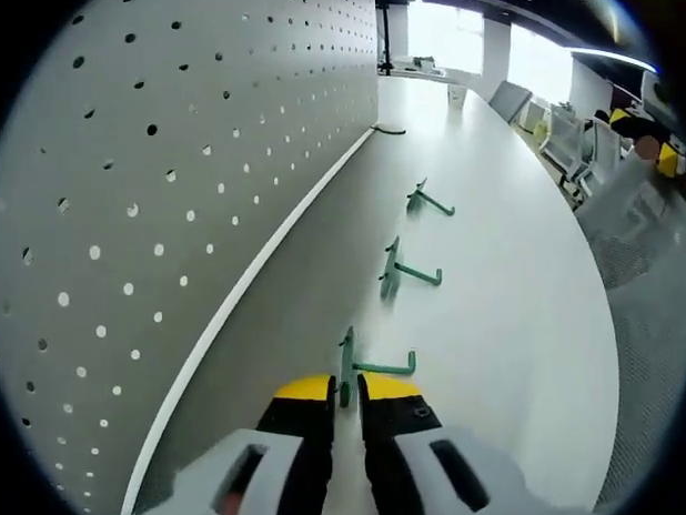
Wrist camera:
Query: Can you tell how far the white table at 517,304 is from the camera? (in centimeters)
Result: 13.9 cm
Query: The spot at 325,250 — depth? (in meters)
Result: 0.184 m
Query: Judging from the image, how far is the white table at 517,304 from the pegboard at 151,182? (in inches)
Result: 9.3 in
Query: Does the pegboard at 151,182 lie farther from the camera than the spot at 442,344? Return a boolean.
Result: False
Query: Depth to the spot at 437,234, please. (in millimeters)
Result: 190 mm
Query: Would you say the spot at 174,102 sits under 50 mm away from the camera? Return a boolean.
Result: False
